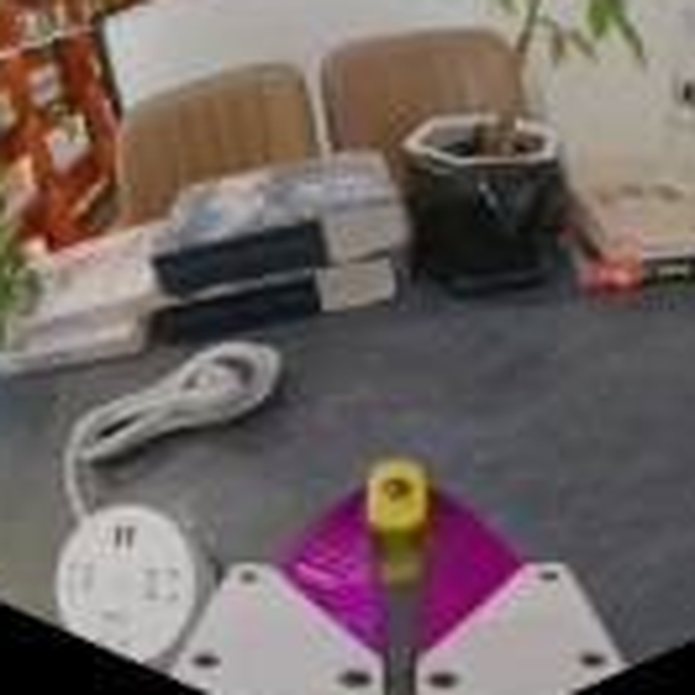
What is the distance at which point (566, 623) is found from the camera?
0.074m

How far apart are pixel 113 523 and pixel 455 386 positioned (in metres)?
0.235

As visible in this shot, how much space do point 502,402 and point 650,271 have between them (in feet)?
0.602

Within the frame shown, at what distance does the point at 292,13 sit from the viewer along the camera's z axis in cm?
106.1

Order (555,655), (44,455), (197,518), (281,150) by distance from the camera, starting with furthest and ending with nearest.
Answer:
1. (281,150)
2. (44,455)
3. (197,518)
4. (555,655)

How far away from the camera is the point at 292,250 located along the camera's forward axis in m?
0.345

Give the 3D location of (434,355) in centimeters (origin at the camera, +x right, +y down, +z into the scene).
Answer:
(6.2, 0.6, 32.6)

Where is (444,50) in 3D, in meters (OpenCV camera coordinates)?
(0.184, -0.592, 0.768)

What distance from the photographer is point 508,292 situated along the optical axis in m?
0.359

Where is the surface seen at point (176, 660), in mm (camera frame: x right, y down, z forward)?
(-92, 163, 182)

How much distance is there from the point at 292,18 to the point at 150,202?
73.9 cm

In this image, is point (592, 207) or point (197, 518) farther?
point (592, 207)

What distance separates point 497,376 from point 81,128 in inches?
128.97

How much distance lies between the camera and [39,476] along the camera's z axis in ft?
0.988

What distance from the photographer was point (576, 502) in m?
0.222

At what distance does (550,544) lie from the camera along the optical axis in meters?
0.209

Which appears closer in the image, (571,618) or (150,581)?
(571,618)

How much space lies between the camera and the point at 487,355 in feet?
1.037

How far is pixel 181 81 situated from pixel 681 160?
1340 mm

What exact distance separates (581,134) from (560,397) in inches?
27.06

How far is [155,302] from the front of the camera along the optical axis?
362 mm

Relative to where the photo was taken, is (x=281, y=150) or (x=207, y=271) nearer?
(x=207, y=271)

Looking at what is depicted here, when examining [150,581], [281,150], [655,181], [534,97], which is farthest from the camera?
[534,97]
